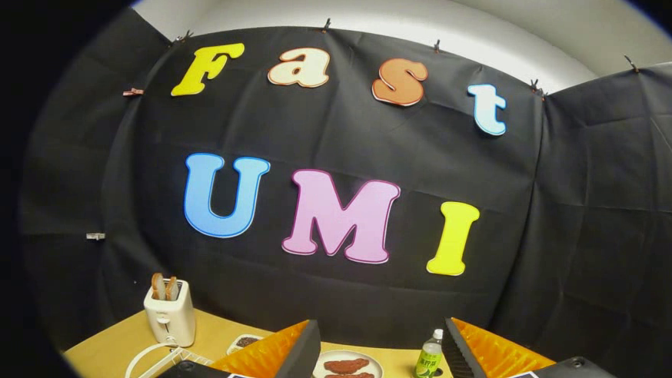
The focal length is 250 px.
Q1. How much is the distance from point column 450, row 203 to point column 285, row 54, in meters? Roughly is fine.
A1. 0.91 m

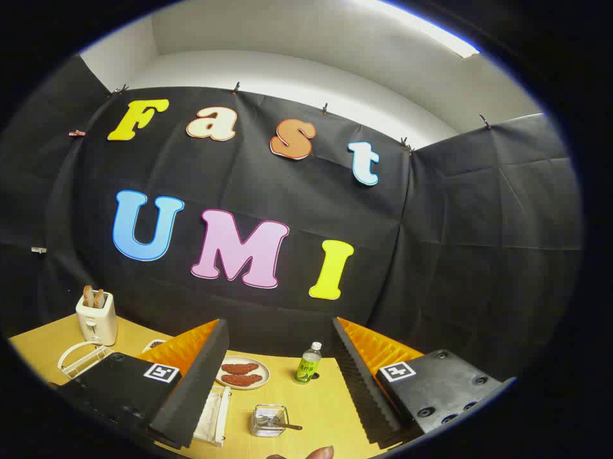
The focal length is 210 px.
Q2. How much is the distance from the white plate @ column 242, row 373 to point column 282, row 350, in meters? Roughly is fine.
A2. 0.31 m

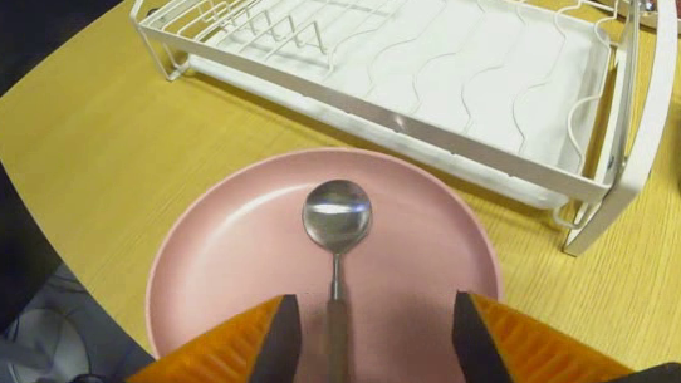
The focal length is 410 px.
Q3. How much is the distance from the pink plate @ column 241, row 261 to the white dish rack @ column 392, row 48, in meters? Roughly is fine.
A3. 0.24 m

